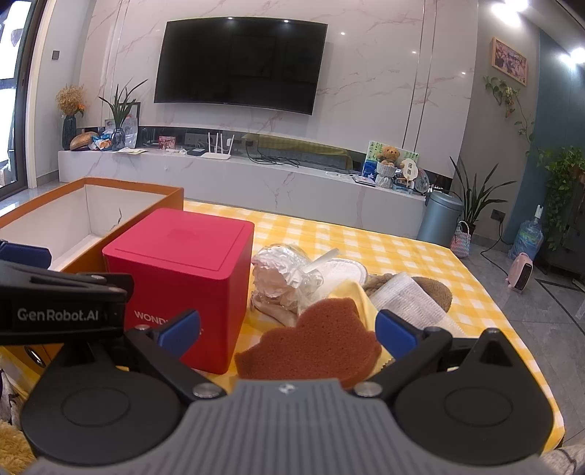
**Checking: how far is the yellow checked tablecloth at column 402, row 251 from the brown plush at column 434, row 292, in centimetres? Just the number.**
31.8

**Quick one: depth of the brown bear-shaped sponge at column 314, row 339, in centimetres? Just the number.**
20.9

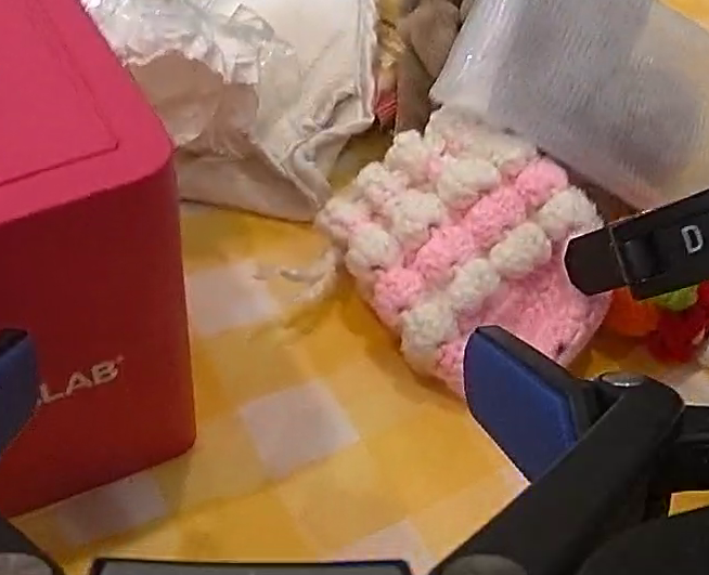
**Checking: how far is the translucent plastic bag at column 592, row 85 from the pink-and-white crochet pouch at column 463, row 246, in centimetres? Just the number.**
8.1

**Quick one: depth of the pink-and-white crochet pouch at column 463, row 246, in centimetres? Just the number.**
24.9

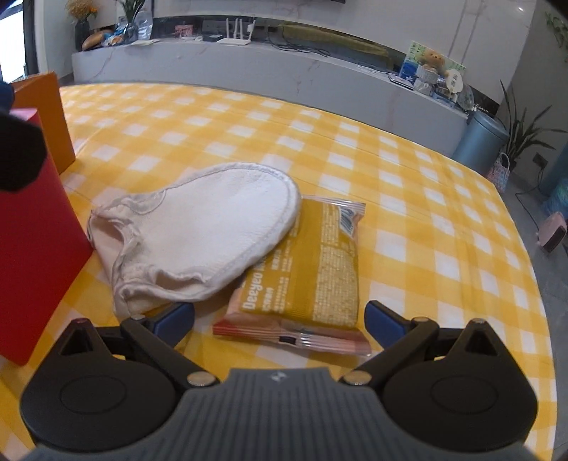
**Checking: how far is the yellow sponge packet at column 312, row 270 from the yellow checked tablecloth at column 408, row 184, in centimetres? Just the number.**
20.5

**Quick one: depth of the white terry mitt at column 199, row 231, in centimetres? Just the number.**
16.9

